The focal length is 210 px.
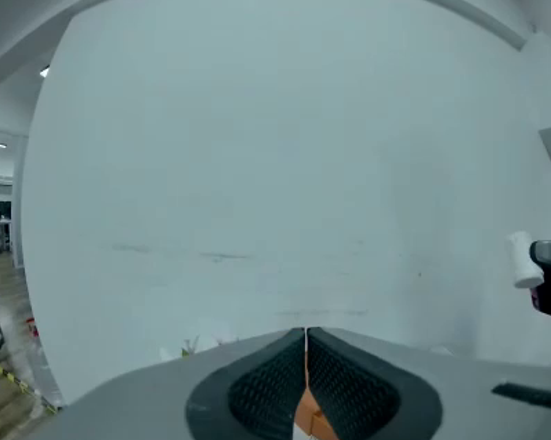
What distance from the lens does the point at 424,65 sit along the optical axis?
19.70 inches

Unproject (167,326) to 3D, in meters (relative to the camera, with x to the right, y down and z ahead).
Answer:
(-0.336, 0.319, 0.568)

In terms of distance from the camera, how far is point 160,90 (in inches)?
22.07

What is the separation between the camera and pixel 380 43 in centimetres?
50.9

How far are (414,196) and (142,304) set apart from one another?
34.47 inches

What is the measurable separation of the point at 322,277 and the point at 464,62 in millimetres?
951

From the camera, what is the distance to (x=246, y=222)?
1.793ft

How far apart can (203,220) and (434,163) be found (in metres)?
0.686

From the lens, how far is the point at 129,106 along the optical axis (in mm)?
570

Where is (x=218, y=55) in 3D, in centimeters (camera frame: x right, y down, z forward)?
(-18.4, -50.1, 54.5)

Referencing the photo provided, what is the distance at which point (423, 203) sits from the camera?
1.686 feet

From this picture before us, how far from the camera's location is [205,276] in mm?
556

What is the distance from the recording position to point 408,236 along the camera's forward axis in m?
0.519

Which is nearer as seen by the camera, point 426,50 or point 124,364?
point 426,50

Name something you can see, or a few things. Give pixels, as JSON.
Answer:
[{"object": "orange box", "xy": [315, 425]}]

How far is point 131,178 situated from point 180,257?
28.1 centimetres
